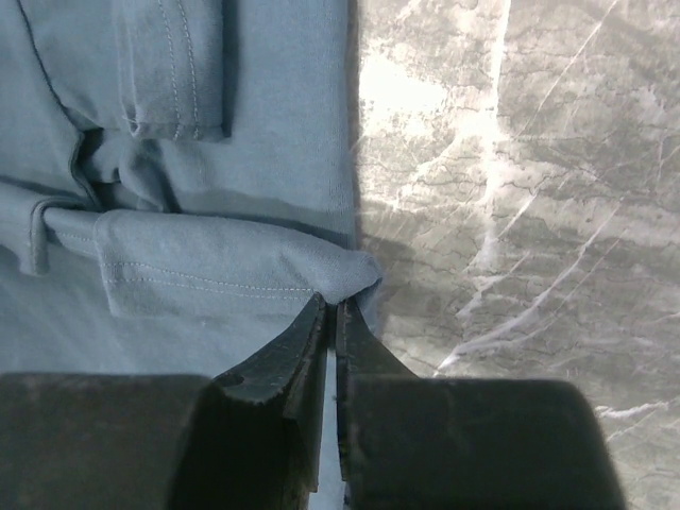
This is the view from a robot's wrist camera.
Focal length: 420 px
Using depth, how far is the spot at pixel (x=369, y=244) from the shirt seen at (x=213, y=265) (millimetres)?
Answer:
That's roughly 60 mm.
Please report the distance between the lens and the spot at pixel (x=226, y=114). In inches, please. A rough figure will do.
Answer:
It's 6 in away.
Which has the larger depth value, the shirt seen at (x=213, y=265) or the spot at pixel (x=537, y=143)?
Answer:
The shirt seen at (x=213, y=265) lies farther out.
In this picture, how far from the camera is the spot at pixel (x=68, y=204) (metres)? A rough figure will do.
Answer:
Estimated at 0.18 m.
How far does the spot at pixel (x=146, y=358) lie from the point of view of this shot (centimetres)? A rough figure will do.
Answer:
About 21 cm.
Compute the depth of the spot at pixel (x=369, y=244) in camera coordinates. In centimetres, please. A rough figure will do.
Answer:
It's 16 cm away.
